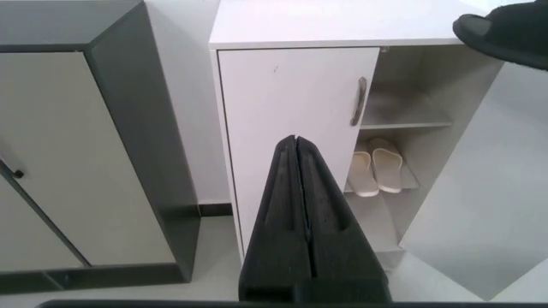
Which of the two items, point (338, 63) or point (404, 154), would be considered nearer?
point (338, 63)

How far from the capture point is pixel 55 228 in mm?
619

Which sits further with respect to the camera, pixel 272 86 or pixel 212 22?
pixel 212 22

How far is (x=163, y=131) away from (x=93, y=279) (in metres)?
0.526

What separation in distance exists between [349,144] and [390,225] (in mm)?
453

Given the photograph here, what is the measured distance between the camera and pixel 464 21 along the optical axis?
1.121 feet

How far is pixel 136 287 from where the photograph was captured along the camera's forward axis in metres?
0.830

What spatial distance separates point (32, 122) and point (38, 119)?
1.4cm

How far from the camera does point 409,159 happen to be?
74.9cm

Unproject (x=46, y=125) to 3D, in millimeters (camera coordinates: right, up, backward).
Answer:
(-362, 53, -447)

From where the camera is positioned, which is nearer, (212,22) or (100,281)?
(212,22)

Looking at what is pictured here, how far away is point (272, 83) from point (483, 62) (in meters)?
0.388

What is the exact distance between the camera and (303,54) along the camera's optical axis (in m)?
0.398

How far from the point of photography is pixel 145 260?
739 mm

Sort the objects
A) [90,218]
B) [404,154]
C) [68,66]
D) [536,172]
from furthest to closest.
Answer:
[404,154], [90,218], [536,172], [68,66]

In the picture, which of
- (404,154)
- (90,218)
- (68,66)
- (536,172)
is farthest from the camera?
(404,154)

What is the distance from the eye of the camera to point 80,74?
39.7cm

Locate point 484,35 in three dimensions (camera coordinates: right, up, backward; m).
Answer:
(0.236, 0.137, -0.308)

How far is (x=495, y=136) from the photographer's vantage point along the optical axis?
19.86 inches

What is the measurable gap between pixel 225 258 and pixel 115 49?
0.687 m

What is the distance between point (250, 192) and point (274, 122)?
0.580 ft

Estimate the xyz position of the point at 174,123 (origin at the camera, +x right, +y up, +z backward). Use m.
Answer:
(-0.260, 0.092, -0.742)

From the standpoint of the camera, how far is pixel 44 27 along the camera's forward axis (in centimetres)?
41.4
